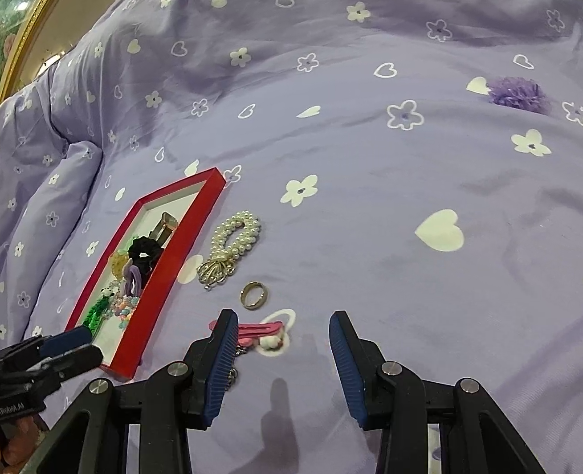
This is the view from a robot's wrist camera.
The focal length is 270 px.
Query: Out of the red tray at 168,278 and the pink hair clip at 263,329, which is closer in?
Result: the pink hair clip
